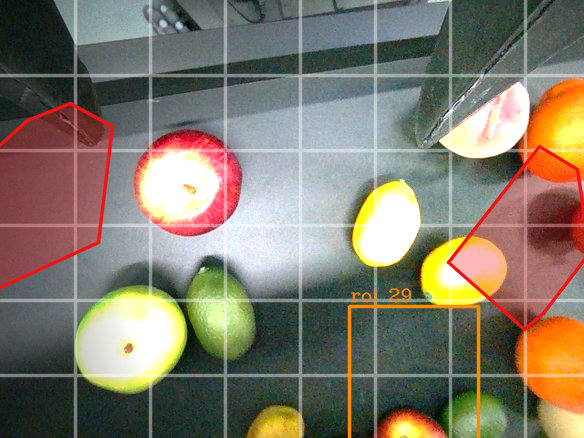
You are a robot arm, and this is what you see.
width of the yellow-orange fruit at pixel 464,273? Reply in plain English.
Best guess: 8.5 cm.
